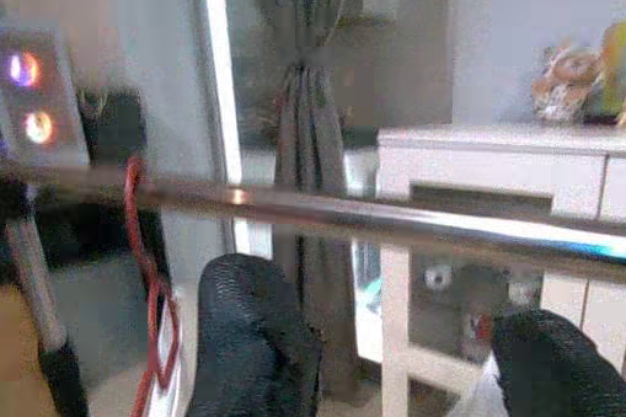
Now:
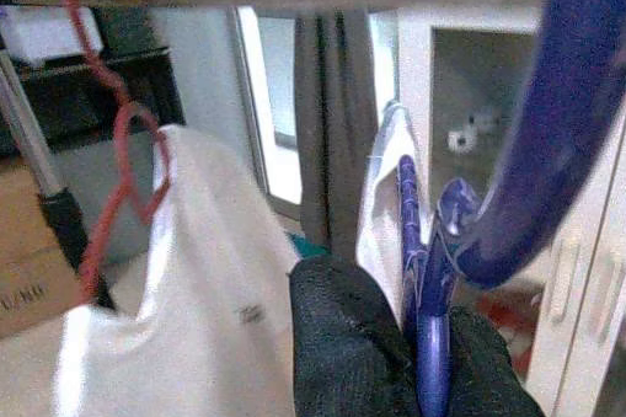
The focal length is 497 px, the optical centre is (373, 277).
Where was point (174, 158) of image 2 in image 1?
[181, 322]
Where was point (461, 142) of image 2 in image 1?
[438, 279]
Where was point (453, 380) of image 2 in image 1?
on the gripper
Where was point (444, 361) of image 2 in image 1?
on the gripper
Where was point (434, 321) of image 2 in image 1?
moved
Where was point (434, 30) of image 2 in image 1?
[413, 184]
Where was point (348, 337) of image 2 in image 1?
on the gripper
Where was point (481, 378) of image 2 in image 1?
on the gripper
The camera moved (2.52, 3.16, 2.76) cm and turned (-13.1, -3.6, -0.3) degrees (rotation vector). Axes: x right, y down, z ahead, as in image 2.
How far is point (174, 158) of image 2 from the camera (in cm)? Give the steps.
Same point in image 1: (181, 322)
Lens distortion: small
Without the rotation = (181, 322) rotated by (13.1, 3.6, 0.3) degrees = (215, 207)
Parallax in y = 207 - 158 = 49 px
Pixels from centre = 207 - 277 = -70 px
Depth = (focal length * move down - pixels from centre * move ahead) / parallax = (497 * 3.16 - (-70) * 2.76) / 49 = (1570.52 - (-193.2)) / 49 = 1763.72 / 49 = 36.0 cm
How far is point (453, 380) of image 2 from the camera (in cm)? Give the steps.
Same point in image 1: it moves with the camera, so can't triangulate
Depth by eye ≈ 6.7 cm
